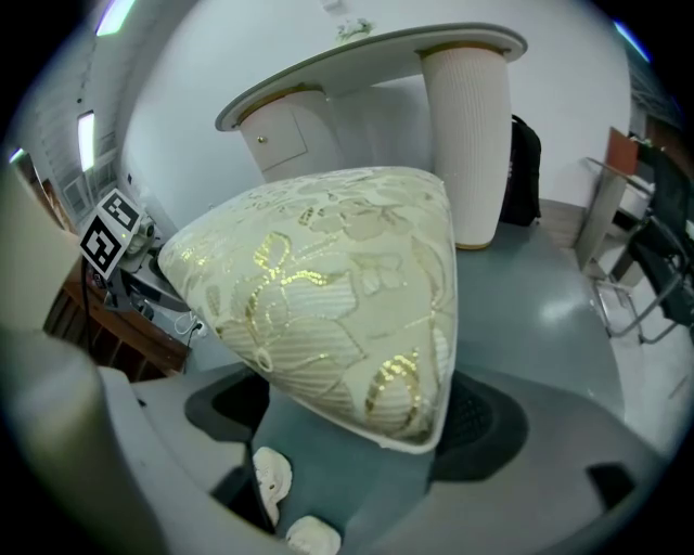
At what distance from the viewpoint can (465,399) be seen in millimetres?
66
